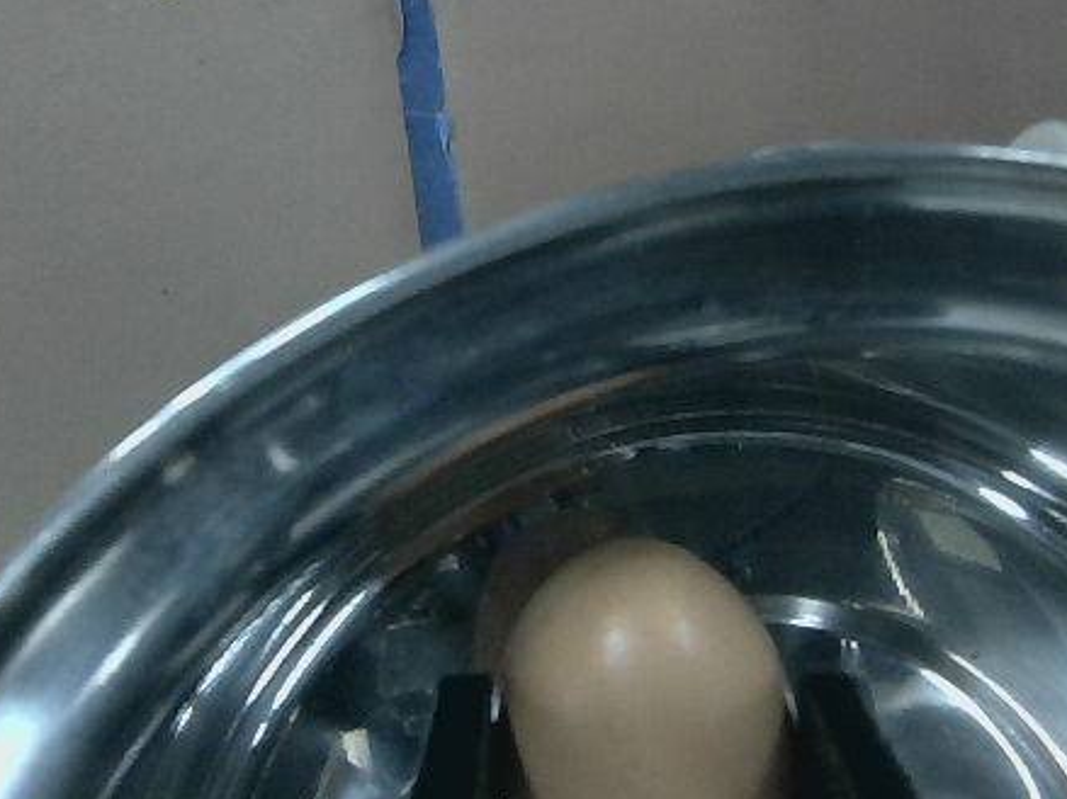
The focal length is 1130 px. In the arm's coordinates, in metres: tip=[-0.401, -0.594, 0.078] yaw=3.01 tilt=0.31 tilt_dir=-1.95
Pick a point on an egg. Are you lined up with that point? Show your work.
Egg: at (642, 690)
Going straight down, the gripper lands at: (643, 747)
Gap right in the image ≈ -0.003 m
Gap up in the image ≈ 0.011 m
Image right, in the arm's axes = (cos(yaw), sin(yaw)) = (cos(3.01), sin(3.01)) = (-0.991, 0.131)
Image up, in the arm's axes = (-sin(yaw), cos(yaw)) = (-0.131, -0.991)
Move = gap right × image right + gap up × image up = -0.003 × (-0.991, 0.131) + 0.011 × (-0.131, -0.991) = (0.002, -0.011) m
Target = tip + move = (-0.401, -0.594) + (0.002, -0.011) = (-0.399, -0.605) m
Length of the move = √(0.002² + (-0.011)²) = 0.011 m
Lined up (within 0.02 m)? 0.011 < 0.02, so yes
